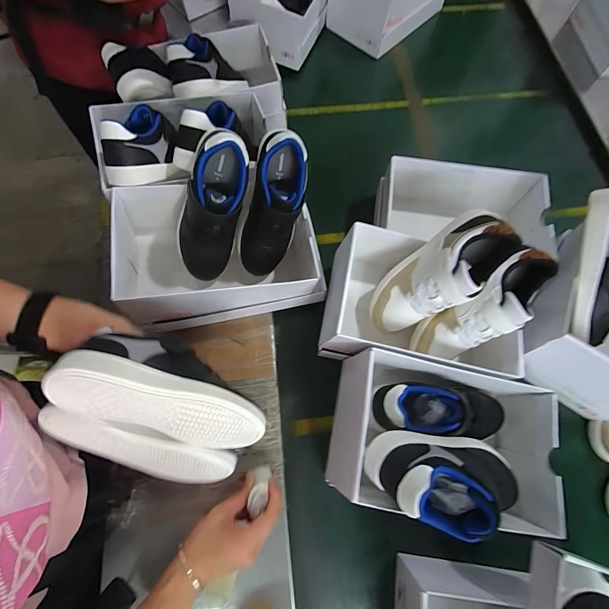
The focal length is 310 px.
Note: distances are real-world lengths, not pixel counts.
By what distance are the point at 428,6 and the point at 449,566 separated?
1.271m

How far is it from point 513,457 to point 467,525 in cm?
20.6

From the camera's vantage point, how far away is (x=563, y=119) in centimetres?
78.0

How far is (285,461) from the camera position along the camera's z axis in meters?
0.493

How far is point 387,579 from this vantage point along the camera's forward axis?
1.564 ft

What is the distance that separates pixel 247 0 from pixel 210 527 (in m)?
1.014

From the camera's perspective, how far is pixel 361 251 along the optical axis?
530 mm

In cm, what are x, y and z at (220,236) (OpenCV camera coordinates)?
(-12.4, -10.1, 45.8)

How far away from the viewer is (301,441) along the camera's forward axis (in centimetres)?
51.3

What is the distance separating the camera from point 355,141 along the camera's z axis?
0.745 metres

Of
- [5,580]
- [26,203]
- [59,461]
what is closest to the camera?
[5,580]

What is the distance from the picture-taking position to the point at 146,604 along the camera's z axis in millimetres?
330

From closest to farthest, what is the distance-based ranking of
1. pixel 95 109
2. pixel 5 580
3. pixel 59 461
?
pixel 5 580
pixel 59 461
pixel 95 109

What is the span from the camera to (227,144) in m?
0.398

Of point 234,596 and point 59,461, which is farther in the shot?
point 234,596

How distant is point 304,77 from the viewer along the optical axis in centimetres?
85.2

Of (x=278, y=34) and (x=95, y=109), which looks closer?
(x=95, y=109)

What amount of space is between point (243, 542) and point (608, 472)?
600 mm

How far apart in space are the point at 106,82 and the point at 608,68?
3.819 ft

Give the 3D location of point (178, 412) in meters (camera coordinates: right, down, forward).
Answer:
(-0.129, 0.109, 0.314)

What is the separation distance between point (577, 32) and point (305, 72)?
741mm

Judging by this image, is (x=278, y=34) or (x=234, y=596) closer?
(x=234, y=596)

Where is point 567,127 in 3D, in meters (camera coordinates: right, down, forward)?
(0.662, -0.448, 0.779)
